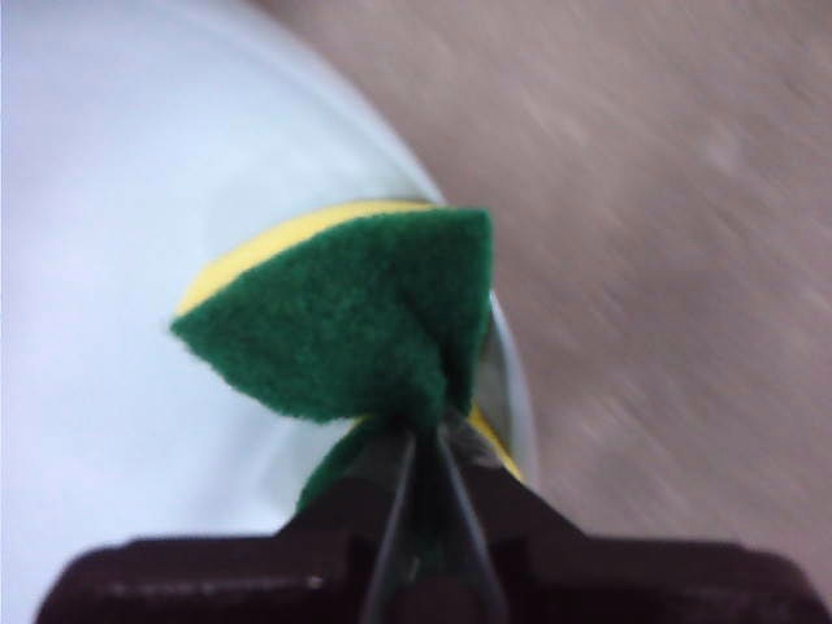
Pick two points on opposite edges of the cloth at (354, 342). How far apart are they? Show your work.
True span ≈ 6.1 cm
Edge pixels: (234, 387), (490, 293)
Apparent span = √((490 - 234)² + (387 - 293)²) = 273 px
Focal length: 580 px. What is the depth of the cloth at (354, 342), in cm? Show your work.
Depth = focal length × true span / apparent span = 580 × 6.1 / 273 = 13.0 cm
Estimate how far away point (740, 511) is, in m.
0.26
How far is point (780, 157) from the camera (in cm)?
29.2
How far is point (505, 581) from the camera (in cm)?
6.7
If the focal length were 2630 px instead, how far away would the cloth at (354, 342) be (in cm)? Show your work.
Depth = focal length × true span / apparent span = 2630 × 6.1 / 273 = 58.8 cm
